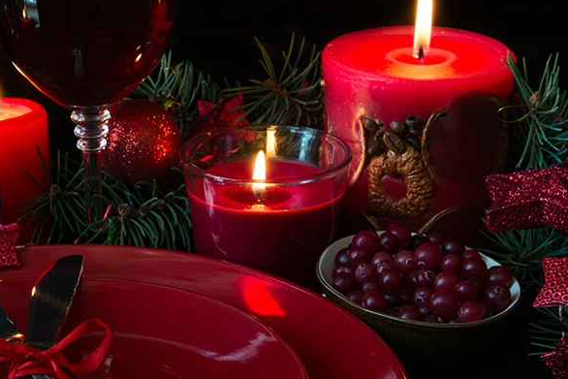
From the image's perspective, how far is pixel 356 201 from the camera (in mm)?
615

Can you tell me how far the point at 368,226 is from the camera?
62 cm

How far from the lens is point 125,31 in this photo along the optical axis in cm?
50

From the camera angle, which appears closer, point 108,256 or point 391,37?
point 108,256

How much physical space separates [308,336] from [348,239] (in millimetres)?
135

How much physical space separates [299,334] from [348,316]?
0.09 ft

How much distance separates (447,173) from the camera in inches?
23.0

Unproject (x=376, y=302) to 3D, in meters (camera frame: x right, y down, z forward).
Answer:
(0.05, 0.06, 0.48)

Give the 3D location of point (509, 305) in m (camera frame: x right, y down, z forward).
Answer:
(0.12, 0.06, 0.49)

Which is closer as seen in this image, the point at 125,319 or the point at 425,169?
the point at 125,319

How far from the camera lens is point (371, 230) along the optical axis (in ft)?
2.00

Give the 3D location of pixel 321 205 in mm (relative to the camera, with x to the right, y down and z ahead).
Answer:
(23, 10, 553)

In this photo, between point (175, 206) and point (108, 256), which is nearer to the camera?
point (108, 256)

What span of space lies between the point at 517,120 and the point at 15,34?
32 centimetres

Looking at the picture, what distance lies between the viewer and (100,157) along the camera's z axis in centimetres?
63

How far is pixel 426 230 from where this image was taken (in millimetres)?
598

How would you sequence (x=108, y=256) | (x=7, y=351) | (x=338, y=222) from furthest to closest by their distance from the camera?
(x=338, y=222)
(x=108, y=256)
(x=7, y=351)

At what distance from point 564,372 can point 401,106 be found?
19 centimetres

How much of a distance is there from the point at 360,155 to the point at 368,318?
146 millimetres

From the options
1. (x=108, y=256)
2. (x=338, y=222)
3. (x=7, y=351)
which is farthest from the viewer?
(x=338, y=222)

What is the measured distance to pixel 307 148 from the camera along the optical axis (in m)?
0.61

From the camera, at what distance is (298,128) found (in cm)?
61

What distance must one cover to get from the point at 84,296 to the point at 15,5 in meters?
0.17
